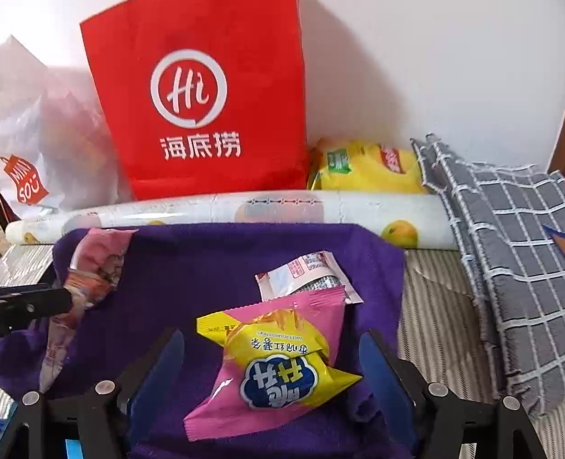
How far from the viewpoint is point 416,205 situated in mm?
264

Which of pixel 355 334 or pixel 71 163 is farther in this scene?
pixel 71 163

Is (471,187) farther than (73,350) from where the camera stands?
Yes

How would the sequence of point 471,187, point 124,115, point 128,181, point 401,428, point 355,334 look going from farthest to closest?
1. point 128,181
2. point 124,115
3. point 471,187
4. point 355,334
5. point 401,428

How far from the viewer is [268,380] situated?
12.5 cm

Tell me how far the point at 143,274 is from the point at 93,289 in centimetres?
5.7

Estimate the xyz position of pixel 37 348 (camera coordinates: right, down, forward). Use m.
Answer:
(-0.239, 0.108, 0.176)

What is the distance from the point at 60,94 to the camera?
0.250m

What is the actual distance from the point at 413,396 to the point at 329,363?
9.1cm

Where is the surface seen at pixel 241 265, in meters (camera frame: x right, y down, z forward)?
(-0.038, 0.033, 0.256)

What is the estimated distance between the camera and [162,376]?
7.5 cm

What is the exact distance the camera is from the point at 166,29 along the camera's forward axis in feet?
0.647

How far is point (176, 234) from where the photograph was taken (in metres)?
0.266

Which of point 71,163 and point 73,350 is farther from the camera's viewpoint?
point 71,163

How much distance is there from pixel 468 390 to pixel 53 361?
0.333m

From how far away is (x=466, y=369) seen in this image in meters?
0.168

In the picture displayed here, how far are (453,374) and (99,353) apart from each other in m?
0.294

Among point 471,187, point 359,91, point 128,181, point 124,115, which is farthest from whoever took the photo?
point 128,181

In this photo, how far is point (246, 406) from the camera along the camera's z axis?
0.123 meters

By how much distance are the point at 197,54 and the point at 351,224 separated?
21.4 cm

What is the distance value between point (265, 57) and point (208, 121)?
3.46 inches

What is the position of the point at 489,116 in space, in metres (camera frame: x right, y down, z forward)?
(0.308, -0.177, 0.310)

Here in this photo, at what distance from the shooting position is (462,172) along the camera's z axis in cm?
23.5
